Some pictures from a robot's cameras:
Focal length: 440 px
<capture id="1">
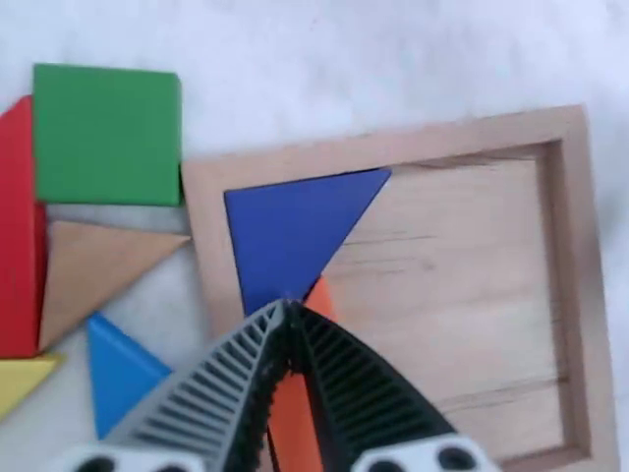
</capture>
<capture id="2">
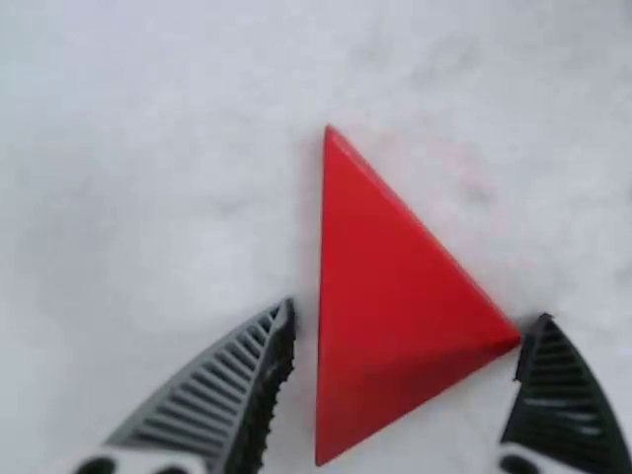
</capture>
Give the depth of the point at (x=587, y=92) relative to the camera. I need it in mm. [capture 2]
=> I'd say 94 mm.
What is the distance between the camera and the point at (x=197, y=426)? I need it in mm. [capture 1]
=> 83 mm.
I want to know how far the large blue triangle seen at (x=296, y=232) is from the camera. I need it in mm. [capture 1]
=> That's 124 mm.
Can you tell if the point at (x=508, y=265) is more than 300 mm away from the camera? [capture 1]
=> No
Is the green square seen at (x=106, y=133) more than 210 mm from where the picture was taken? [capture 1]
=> No
